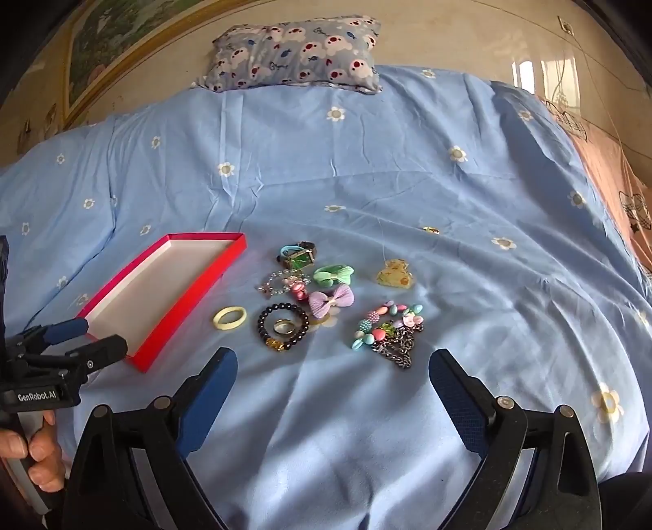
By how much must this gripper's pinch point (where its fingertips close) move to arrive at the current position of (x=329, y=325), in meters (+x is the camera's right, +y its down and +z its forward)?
(-0.002, 0.009, 0.119)

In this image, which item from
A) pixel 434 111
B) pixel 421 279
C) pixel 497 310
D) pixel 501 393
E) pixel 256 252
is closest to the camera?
pixel 501 393

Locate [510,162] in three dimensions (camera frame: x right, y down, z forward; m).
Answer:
(0.455, -0.297, 0.465)

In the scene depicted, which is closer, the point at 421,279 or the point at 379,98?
the point at 421,279

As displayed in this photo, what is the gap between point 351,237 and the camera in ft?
1.237

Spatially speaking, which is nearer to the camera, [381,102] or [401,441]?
[401,441]

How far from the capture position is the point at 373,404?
0.156m

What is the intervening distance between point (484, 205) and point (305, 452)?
1.805ft

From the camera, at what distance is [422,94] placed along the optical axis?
50.2 centimetres

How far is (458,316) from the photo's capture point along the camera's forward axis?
224 millimetres

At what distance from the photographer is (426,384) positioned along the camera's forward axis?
6.47 inches

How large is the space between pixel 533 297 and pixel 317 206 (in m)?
0.440

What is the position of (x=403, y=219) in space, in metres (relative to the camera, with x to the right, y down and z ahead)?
(0.131, -0.111, 0.435)

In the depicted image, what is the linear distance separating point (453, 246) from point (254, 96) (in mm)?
654

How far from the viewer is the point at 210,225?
0.560 m

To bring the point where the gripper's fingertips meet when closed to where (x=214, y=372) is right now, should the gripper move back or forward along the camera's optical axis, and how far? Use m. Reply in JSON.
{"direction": "back", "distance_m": 0.043}

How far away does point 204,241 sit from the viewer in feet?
1.428

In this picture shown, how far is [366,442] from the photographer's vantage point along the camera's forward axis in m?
0.132

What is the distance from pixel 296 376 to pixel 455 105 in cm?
72.4

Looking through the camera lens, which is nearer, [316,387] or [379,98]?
[316,387]

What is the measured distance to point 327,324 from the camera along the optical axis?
249 millimetres

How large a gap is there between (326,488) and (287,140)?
0.681m

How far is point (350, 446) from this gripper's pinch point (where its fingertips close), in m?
0.068

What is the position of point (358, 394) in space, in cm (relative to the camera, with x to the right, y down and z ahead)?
(2.0, 8.2, 16.6)

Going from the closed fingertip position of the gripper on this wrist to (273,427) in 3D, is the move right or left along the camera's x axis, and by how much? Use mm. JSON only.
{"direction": "left", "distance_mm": 41}

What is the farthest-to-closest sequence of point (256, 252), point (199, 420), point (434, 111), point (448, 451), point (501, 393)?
point (434, 111)
point (256, 252)
point (501, 393)
point (448, 451)
point (199, 420)

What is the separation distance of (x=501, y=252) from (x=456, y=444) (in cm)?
30.5
